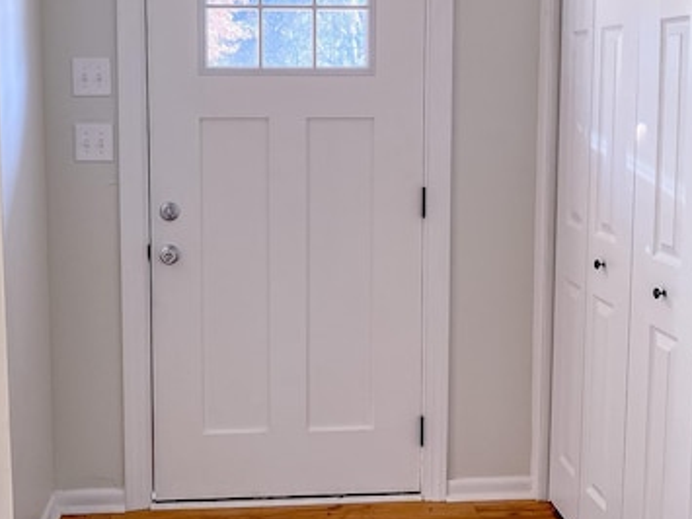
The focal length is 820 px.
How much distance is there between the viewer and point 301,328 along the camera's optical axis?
2.77 metres

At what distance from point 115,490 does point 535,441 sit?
1421 millimetres

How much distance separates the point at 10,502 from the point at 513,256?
1.70 m

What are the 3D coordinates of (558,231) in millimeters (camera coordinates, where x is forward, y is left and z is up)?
(2715, -690, 96)

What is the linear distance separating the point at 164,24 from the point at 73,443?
1403 mm

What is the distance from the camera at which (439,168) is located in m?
2.71

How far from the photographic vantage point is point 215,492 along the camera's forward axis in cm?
284

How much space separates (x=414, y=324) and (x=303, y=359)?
390 mm

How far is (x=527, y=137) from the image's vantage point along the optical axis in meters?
2.73

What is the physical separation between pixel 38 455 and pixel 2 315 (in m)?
0.60

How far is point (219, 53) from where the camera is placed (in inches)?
102

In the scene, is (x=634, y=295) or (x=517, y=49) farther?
(x=517, y=49)

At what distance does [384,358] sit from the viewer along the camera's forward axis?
2.82 m

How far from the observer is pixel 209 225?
8.77 ft

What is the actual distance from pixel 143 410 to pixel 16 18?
130 cm

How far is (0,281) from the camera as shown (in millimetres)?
2114

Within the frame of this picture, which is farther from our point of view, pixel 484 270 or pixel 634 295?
pixel 484 270

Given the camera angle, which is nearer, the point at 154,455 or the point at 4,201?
the point at 4,201

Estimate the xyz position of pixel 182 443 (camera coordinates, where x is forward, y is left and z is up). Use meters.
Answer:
(2.79, 0.55, -0.61)

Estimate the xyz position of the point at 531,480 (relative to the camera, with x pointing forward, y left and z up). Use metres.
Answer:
(2.94, -0.63, -0.75)

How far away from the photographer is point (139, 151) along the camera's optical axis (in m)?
2.59
